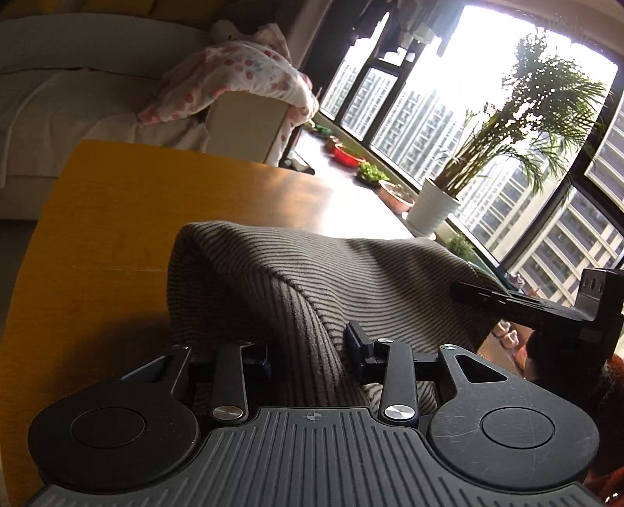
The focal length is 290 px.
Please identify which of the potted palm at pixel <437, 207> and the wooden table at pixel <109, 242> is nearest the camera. The wooden table.
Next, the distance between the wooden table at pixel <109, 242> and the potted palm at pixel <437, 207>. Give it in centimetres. Roughly 202.5 centimetres.
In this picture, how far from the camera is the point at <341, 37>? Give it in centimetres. Roughly 109.7 centimetres.
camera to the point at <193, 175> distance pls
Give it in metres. Roughly 0.365 metres.
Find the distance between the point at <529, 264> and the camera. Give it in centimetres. Roughly 168.3 centimetres.
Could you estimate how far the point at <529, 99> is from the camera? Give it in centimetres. Roughly 135.5 centimetres.
